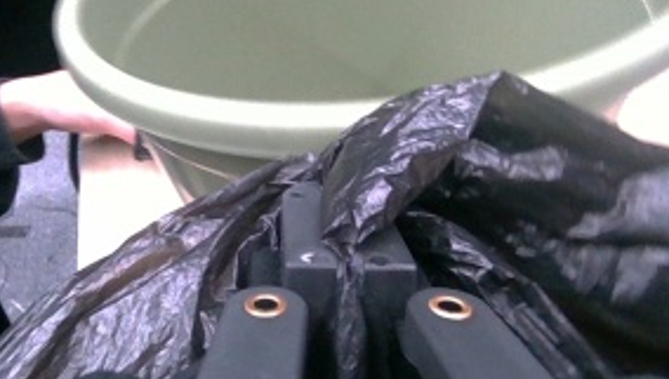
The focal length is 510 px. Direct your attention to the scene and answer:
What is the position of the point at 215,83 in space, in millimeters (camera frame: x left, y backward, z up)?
(63, -262, 55)

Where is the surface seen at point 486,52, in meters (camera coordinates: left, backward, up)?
(-0.078, -0.276, 0.071)

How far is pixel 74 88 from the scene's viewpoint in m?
0.381

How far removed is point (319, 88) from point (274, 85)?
0.029m

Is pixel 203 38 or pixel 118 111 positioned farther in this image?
pixel 203 38

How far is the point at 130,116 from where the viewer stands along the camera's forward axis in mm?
125

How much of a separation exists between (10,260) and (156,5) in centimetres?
127.5

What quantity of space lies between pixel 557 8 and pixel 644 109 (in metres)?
0.213

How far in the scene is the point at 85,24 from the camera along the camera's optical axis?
0.555ft

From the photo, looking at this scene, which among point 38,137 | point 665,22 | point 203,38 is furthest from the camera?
point 38,137

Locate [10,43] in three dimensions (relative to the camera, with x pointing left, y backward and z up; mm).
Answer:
(751, -1102, 340)

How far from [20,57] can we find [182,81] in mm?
1142

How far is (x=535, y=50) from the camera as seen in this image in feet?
0.834

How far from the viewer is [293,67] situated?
29.4cm

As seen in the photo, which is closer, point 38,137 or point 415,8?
point 415,8

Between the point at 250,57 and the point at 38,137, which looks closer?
the point at 250,57

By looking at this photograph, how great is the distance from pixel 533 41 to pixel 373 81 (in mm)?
91

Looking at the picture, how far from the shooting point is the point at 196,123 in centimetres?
12.0

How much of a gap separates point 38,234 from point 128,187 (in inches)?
43.31

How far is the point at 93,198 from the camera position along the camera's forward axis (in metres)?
0.384

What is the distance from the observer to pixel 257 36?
0.277m

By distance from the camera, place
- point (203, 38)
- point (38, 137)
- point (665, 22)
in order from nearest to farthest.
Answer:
point (665, 22) → point (203, 38) → point (38, 137)

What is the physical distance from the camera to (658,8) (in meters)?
0.185
